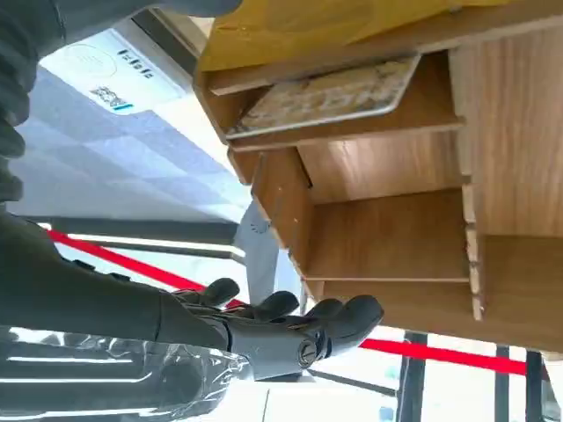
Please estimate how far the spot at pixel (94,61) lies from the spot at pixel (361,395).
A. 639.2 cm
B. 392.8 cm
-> B.
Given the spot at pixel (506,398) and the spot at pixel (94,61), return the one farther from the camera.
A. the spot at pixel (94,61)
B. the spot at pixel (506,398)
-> B.
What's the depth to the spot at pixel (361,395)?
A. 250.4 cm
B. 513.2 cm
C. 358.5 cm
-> C.
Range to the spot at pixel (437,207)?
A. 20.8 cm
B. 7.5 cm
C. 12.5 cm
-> A.
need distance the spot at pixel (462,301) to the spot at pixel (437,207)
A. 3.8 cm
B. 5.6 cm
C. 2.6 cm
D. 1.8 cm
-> B.
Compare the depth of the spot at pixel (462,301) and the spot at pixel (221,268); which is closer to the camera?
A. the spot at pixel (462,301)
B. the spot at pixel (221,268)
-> A.
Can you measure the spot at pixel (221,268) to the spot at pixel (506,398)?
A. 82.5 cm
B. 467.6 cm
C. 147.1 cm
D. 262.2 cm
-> D.
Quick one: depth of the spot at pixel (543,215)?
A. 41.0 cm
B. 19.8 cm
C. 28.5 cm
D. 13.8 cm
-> B.
